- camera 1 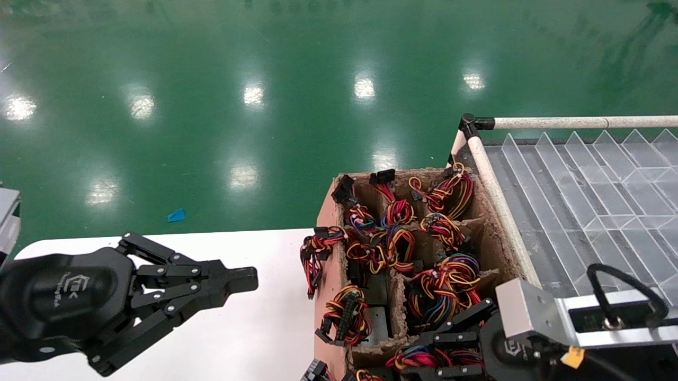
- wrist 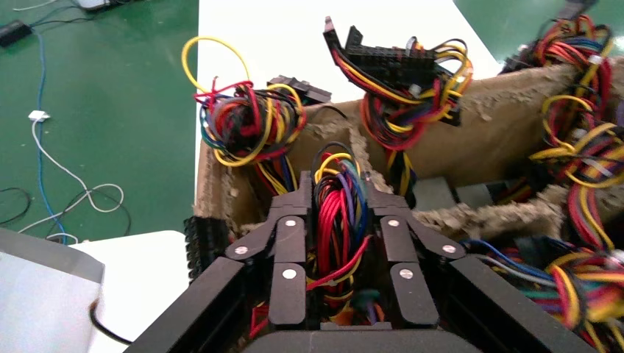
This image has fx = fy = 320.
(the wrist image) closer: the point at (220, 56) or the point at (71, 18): The point at (220, 56)
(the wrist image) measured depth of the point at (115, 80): 1.72 m
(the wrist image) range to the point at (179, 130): 1.50 m
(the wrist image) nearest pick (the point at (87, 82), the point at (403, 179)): The point at (403, 179)
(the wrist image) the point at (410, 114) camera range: 0.23 m
